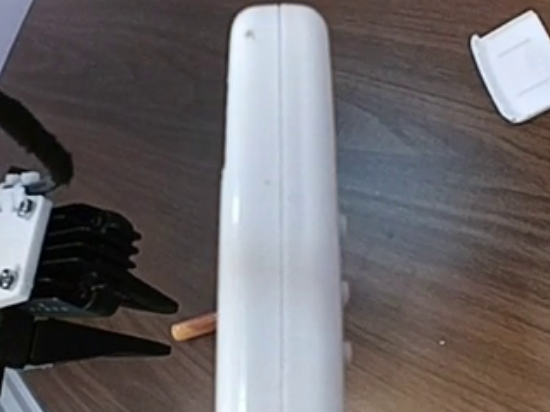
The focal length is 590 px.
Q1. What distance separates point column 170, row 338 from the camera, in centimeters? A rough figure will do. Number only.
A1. 35

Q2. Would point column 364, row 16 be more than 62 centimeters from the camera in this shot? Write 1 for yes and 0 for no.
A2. 0

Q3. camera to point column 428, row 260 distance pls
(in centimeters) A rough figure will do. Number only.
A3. 25

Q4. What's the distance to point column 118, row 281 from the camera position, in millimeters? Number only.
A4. 185

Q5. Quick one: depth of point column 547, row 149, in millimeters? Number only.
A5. 230

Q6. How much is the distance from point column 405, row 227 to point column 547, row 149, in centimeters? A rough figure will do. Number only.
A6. 7

